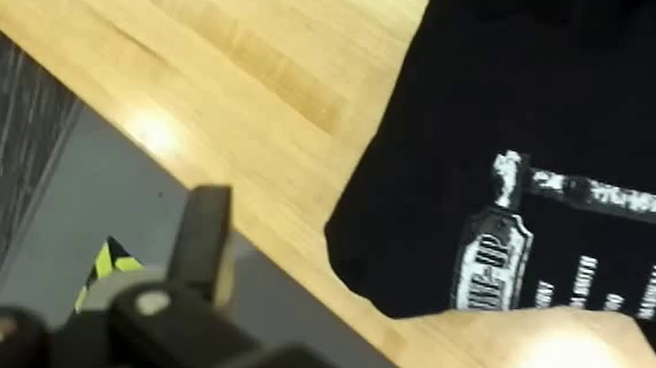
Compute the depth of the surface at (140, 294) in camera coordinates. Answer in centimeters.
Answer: In camera coordinates, the surface at (140, 294) has a depth of 11.4 cm.
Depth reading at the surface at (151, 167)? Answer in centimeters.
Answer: The depth at the surface at (151, 167) is 179.9 cm.
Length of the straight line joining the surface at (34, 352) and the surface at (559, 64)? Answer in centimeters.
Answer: Between the surface at (34, 352) and the surface at (559, 64), the distance is 35.6 cm.
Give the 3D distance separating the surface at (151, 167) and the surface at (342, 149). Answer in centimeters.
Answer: The estimated distance from the surface at (342, 149) to the surface at (151, 167) is 133.2 cm.
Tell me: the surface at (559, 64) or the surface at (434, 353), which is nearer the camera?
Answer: Weighing the surface at (559, 64) against the surface at (434, 353) for camera distance, the nearer is the surface at (559, 64).
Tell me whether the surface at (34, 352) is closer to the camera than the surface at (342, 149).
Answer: Yes.
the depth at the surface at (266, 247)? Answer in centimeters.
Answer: The estimated depth of the surface at (266, 247) from the camera is 56.0 cm.
